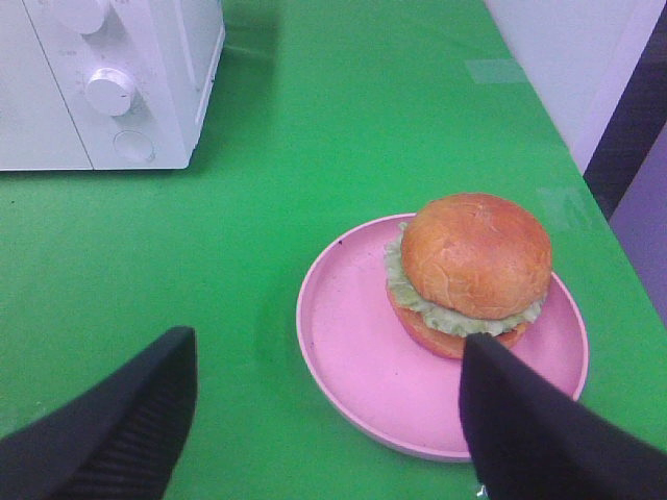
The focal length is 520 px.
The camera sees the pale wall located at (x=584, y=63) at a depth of 21 inches.
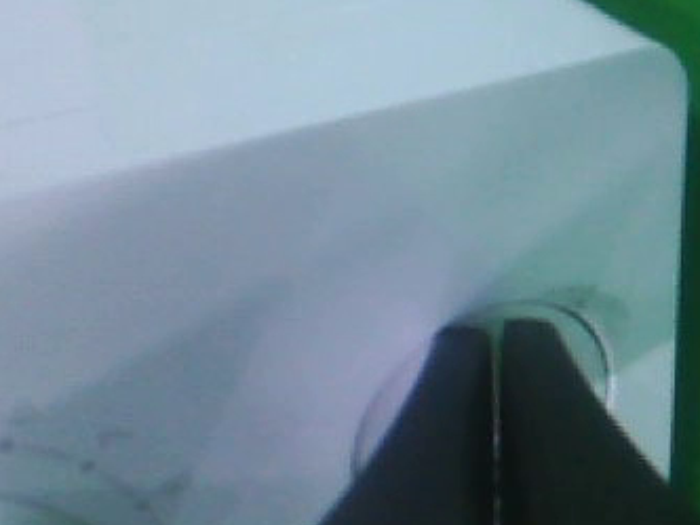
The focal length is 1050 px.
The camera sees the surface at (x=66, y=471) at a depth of 4 inches.
